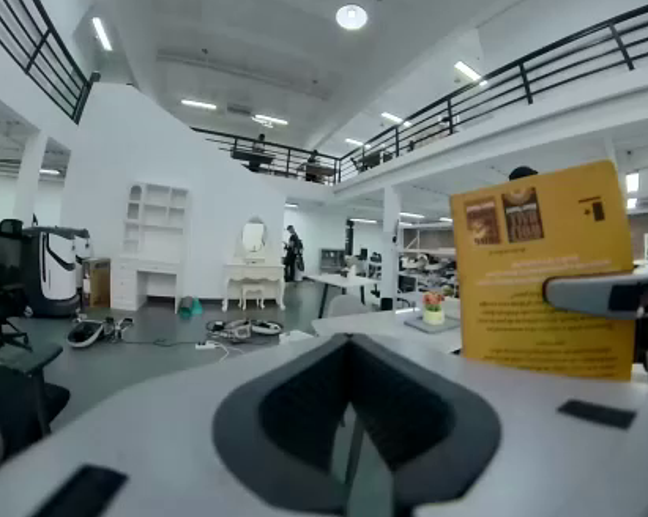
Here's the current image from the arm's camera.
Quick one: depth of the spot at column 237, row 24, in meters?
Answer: Maybe 3.651m.
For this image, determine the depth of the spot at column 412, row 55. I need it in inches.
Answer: The depth is 137.9in.
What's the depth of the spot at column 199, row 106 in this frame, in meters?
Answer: Maybe 6.611m.
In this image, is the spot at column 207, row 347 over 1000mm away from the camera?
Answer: yes
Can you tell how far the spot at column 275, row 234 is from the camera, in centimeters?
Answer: Estimated at 429.7cm.
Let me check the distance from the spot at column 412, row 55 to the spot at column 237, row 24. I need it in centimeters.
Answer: Looks like 398.1cm.
